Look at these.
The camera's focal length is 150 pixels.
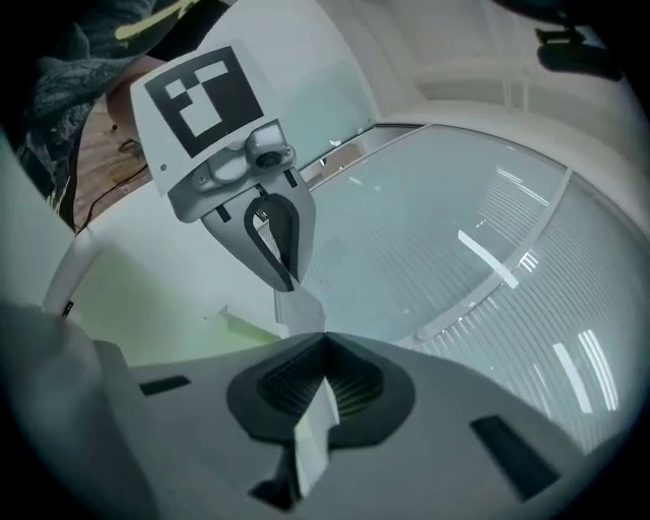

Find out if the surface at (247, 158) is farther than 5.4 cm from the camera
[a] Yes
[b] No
[a]
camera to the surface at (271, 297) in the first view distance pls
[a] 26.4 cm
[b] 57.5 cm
[b]
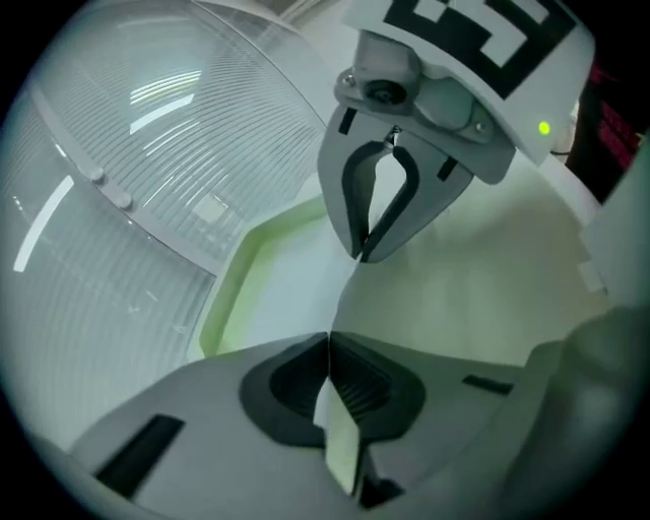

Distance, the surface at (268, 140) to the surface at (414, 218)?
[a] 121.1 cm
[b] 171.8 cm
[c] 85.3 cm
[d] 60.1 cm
[d]
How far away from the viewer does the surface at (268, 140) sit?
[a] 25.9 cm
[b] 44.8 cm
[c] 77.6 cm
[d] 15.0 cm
[b]
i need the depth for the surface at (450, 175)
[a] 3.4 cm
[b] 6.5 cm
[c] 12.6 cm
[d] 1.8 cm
[b]
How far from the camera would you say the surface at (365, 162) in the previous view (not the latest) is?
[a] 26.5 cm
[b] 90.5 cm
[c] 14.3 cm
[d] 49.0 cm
[b]
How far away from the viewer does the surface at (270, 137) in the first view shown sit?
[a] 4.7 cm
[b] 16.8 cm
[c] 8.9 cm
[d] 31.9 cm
[c]
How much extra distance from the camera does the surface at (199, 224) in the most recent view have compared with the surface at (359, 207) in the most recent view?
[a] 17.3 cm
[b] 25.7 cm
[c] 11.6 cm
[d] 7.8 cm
[a]
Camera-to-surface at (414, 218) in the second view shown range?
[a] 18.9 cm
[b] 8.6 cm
[b]
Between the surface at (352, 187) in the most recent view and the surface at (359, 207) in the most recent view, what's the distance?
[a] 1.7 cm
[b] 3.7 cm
[a]
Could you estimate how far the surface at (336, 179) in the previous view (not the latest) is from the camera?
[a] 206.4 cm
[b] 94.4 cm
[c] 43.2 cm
[b]
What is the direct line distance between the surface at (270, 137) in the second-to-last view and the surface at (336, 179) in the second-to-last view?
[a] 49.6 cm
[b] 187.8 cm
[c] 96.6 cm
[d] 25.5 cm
[c]
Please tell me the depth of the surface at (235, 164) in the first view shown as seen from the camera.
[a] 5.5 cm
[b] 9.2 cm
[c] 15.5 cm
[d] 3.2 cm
[b]
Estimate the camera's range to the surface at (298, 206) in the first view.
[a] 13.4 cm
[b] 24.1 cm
[a]
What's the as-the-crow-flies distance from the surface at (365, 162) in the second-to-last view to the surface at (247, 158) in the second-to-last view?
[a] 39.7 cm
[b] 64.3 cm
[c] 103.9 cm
[c]
